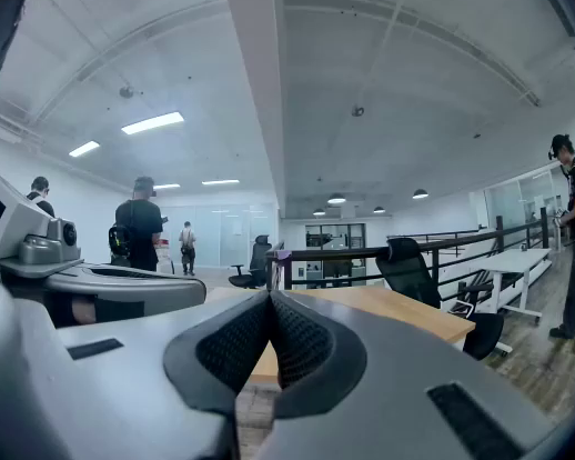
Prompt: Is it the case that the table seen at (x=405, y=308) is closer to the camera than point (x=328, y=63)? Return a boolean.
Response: true

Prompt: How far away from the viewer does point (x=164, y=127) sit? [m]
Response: That's 2.725 m.

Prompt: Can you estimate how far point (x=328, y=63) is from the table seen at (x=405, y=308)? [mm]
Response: About 2892 mm.

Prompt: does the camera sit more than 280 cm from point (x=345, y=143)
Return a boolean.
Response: true

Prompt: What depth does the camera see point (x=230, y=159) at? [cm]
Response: Looks like 436.4 cm.

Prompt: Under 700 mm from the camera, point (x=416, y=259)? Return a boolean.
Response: false

